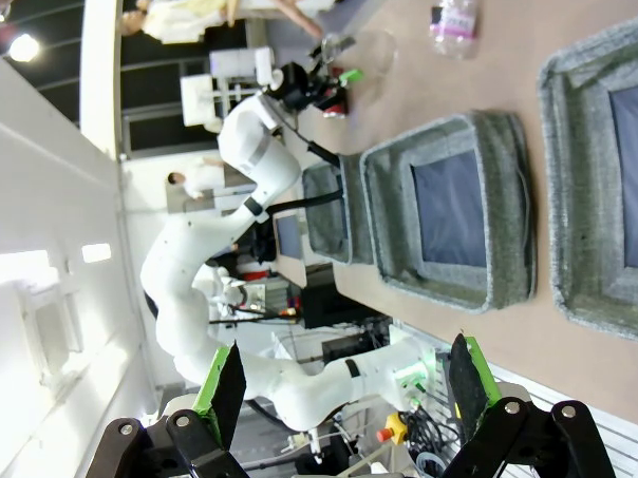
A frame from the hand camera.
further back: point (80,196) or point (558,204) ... point (80,196)
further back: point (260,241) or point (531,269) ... point (260,241)
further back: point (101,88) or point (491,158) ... point (101,88)
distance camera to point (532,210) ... 39 centimetres
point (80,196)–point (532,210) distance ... 432 centimetres
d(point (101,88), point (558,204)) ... 618 centimetres
